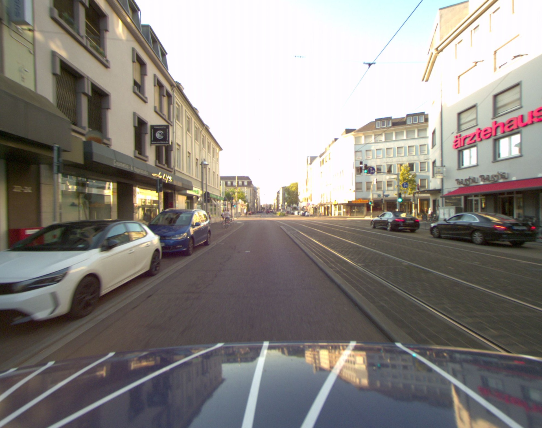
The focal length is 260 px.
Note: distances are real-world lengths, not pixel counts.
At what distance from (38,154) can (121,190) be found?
24.0 feet

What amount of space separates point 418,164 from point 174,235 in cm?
4895

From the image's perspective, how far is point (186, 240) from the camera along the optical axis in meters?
8.93

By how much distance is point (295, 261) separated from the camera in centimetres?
836

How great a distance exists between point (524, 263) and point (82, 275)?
34.9 ft

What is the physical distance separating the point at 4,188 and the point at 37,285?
551 centimetres

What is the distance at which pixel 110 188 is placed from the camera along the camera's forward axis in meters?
11.2

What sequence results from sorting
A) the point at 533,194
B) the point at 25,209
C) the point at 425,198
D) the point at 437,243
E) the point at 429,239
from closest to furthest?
the point at 25,209, the point at 437,243, the point at 429,239, the point at 533,194, the point at 425,198

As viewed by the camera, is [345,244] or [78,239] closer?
[78,239]

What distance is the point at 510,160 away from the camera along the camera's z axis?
56.7ft

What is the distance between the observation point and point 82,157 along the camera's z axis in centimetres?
775

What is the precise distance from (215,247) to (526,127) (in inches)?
791

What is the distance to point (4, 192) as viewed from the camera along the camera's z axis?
22.0 feet

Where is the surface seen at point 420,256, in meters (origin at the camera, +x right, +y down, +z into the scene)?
(4.94, 1.40, 8.63)

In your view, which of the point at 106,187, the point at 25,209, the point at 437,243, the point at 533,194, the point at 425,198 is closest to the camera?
the point at 25,209

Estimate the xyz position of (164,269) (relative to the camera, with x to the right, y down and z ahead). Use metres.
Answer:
(-3.22, 1.67, 7.69)

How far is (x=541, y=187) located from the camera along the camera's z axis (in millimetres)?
13992

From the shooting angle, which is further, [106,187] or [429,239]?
[429,239]

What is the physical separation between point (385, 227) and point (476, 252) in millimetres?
9723

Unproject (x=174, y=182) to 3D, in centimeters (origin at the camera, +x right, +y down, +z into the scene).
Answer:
(-572, -185, 1496)

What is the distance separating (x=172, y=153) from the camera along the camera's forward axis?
18.9 metres

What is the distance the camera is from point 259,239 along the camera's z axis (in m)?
15.4
